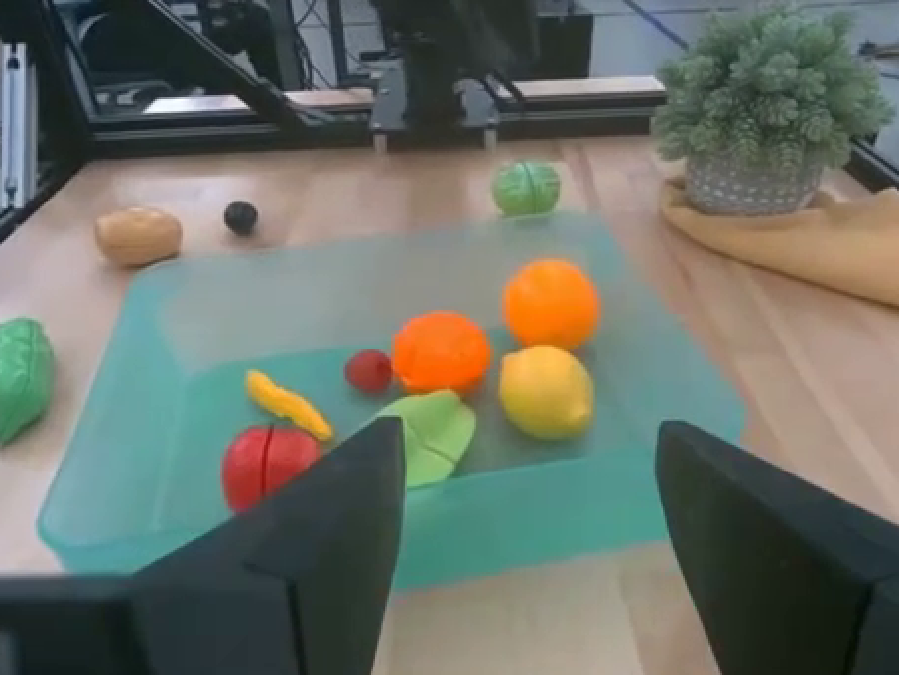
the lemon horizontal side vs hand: Right
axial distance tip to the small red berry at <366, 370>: 22.4cm
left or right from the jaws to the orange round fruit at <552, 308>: Right
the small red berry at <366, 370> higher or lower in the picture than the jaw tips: Higher
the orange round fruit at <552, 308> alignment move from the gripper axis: 3.4cm right and 4.3cm down
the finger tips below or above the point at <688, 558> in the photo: Above
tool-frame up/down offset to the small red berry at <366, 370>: 7.5cm down
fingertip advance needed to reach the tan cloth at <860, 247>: 31.6cm
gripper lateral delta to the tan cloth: 24.3cm right
